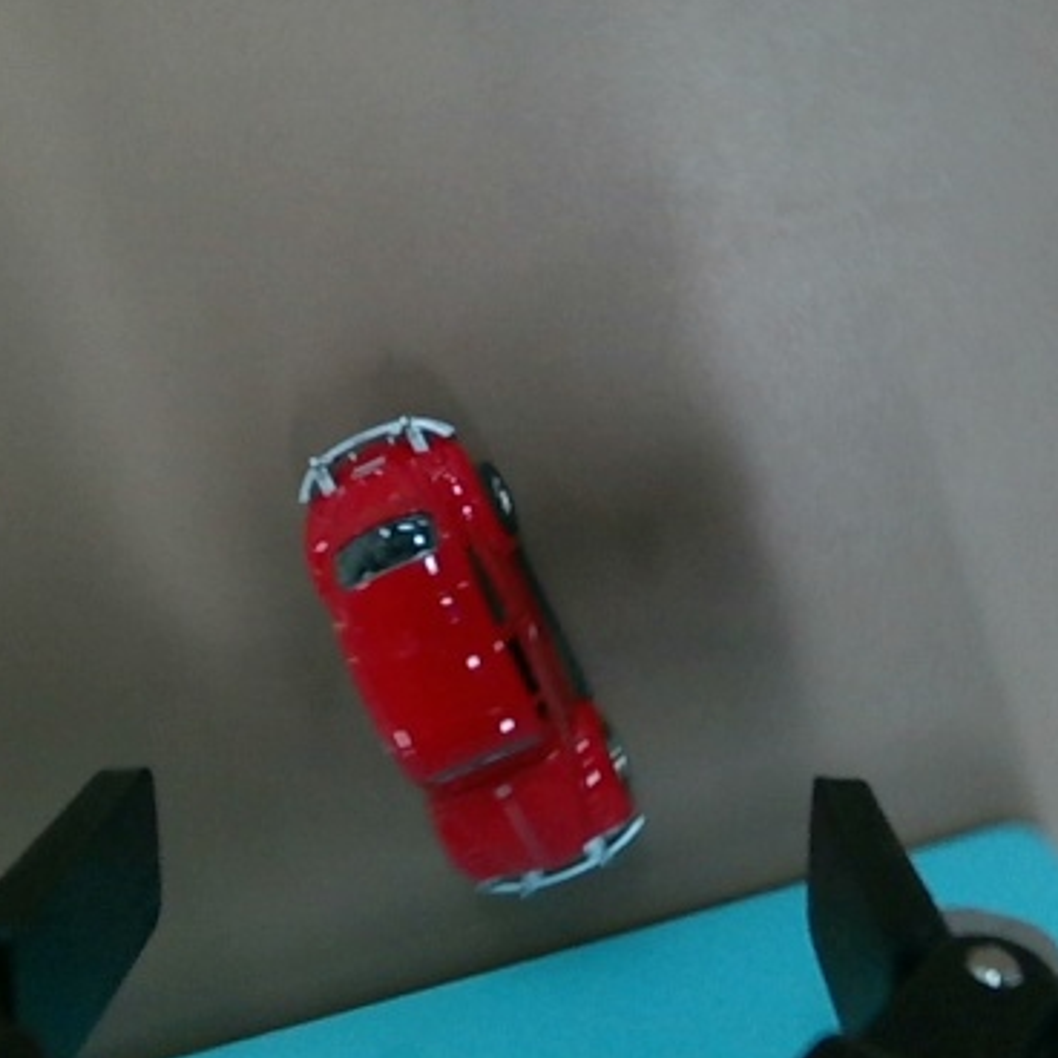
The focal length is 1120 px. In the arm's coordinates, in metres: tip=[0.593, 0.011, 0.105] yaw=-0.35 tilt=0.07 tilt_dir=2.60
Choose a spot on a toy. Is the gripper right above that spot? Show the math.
Toy: pixel (475, 691)
Where the gripper would land: (544, 625)
Error right in the image ≈ -0.013 m
Error up in the image ≈ -0.009 m
Image right, in the arm's axes = (cos(yaw), sin(yaw)) = (cos(-0.35), sin(-0.35)) = (0.939, -0.343)
Image up, in the arm's axes = (-sin(yaw), cos(yaw)) = (0.343, 0.939)
Move = error right * image right + error up * image up = -0.013 * (0.939, -0.343) + (-0.009) * (0.343, 0.939) = (-0.015, -0.004) m
New position = tip + move = (0.593, 0.011) + (-0.015, -0.004) = (0.578, 0.007) m
Distance to move = sqrt((-0.015)^2 + (-0.004)^2) = 0.016 m
Lined up (within 0.02 m)? 0.016 < 0.02, so yes
